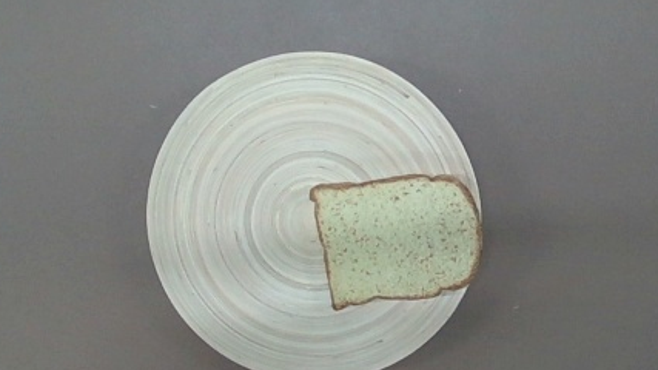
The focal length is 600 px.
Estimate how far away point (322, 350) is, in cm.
56.9
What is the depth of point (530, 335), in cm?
57.9
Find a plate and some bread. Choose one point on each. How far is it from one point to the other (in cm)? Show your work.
Plate: pixel (293, 122), depth ≈ 52.9 cm
Bread: pixel (402, 238), depth ≈ 52.3 cm
Difference in the image plane ≈ 14.0 cm
Depth difference = 52.9 - 52.3 = 0.6 cm
Distance = √(difference in the image plane² + depth difference²) = √(14.0² + 0.6²) = 14.0 cm
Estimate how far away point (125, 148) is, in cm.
56.3
